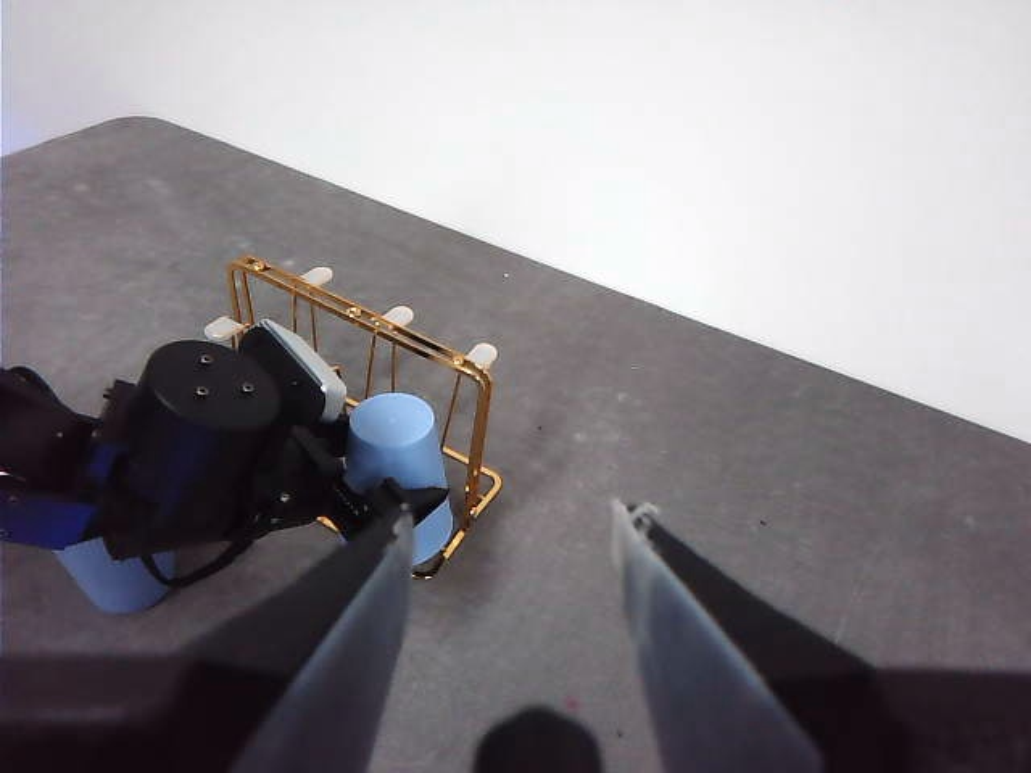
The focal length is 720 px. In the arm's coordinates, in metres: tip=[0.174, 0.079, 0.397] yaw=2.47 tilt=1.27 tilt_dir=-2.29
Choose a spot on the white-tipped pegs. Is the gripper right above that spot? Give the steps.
White-tipped pegs: pixel (397, 314)
Spot straight below the gripper: below the picture
Offset right in the picture ≈ -0.061 m
Offset up in the picture ≈ 0.376 m
Picture right, in the arm's axes = (cos(yaw), sin(yaw)) = (cos(2.47), sin(2.47)) = (-0.783, 0.622)
Picture up, in the arm's axes = (-sin(yaw), cos(yaw)) = (-0.622, -0.783)
Move = offset right × picture right + offset up × picture up = -0.061 × (-0.783, 0.622) + 0.376 × (-0.622, -0.783) = (-0.186, -0.332) m
Goal = tip + move = (0.174, 0.079) + (-0.186, -0.332) = (-0.012, -0.253) m
Distance to move = √((-0.186)² + (-0.332)²) = 0.381 m
Lined up (within 0.02 m)? 0.381 ≥ 0.02, so no
